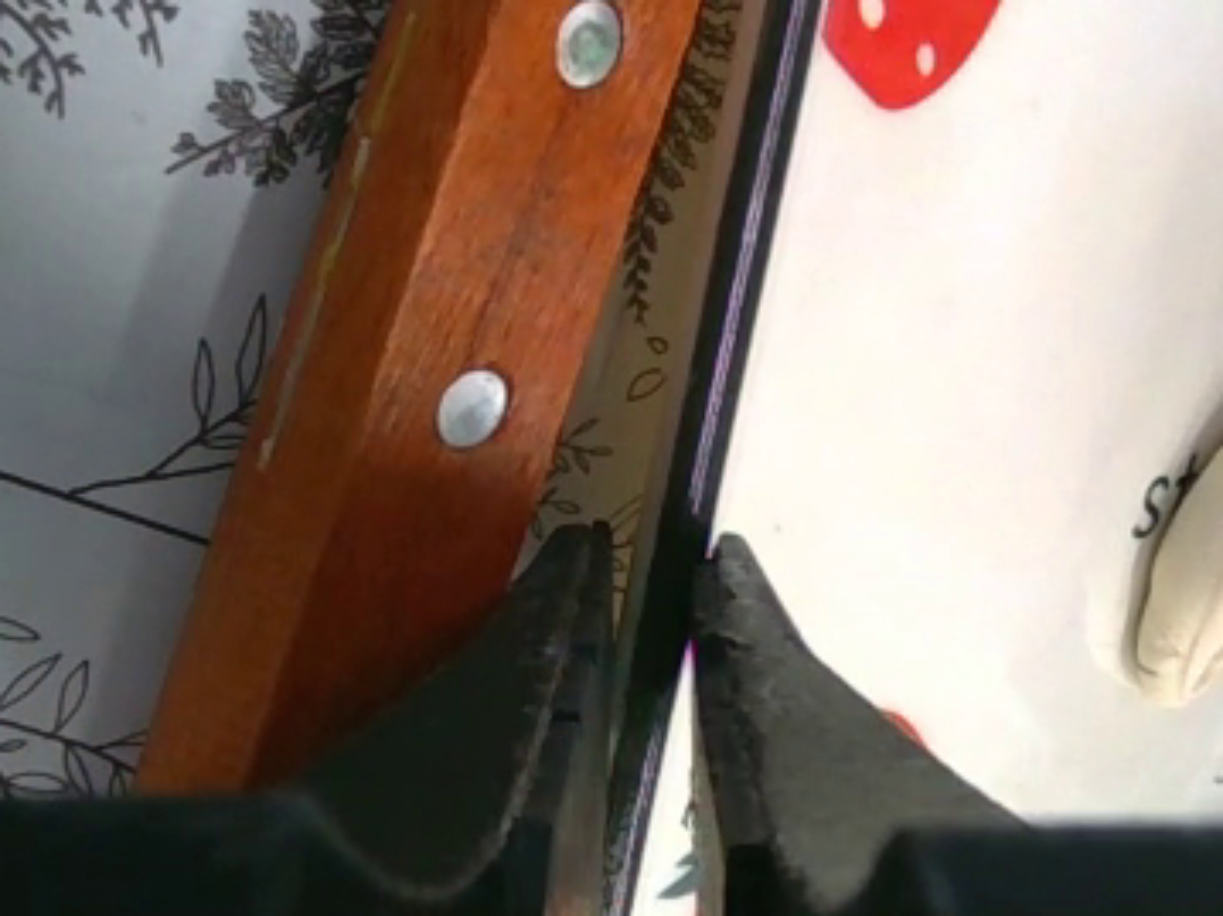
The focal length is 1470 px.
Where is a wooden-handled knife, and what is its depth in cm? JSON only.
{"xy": [441, 291], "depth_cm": 11.1}
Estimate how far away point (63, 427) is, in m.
0.111
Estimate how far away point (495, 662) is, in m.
0.105
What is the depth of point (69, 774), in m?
0.123
